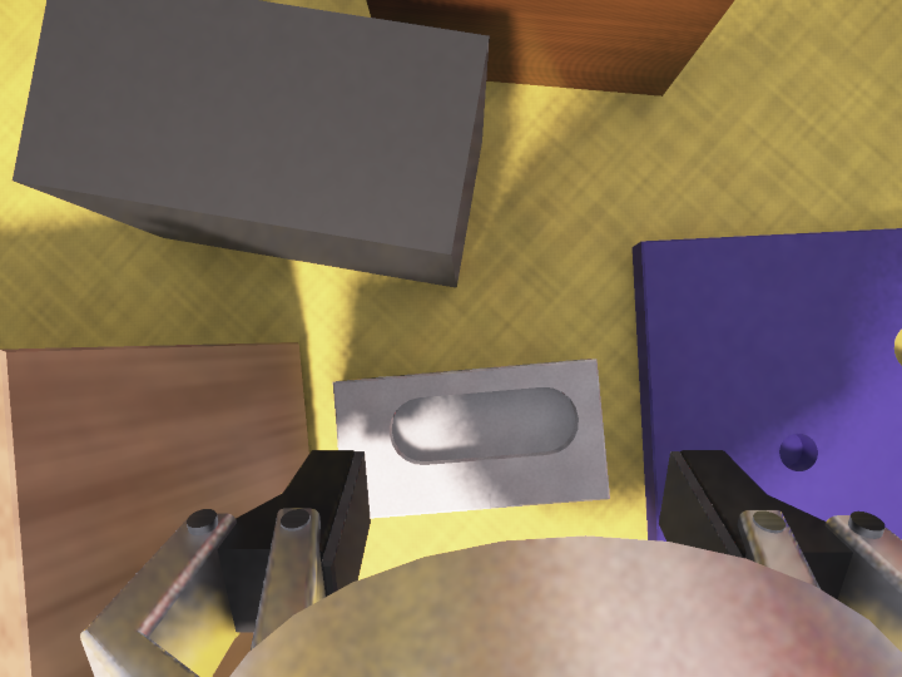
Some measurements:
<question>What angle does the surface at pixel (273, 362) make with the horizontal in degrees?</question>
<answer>approx. 71 degrees</answer>
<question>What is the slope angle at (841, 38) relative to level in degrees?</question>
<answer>approx. 0 degrees</answer>
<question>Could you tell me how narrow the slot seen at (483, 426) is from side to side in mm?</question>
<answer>approx. 17mm</answer>
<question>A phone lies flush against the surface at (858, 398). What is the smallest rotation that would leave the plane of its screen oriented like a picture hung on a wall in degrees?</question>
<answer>approx. 90 degrees</answer>
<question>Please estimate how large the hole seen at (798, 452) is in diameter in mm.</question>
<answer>approx. 9mm</answer>
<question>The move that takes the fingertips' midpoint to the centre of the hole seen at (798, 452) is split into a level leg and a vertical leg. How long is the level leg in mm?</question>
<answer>approx. 72mm</answer>
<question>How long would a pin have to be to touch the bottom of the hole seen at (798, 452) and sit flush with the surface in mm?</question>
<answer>approx. 6mm</answer>
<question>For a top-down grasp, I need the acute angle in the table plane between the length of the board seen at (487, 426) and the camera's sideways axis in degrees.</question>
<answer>approx. 5 degrees</answer>
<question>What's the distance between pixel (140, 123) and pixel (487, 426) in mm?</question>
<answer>approx. 100mm</answer>
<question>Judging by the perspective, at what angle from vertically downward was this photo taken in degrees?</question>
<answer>approx. 2 degrees</answer>
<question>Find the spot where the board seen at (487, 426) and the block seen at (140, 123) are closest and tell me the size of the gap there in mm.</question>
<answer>approx. 22mm</answer>
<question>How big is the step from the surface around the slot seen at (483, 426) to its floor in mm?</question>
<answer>approx. 5mm</answer>
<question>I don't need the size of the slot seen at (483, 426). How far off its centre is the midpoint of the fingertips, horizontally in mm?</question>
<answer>approx. 11mm</answer>
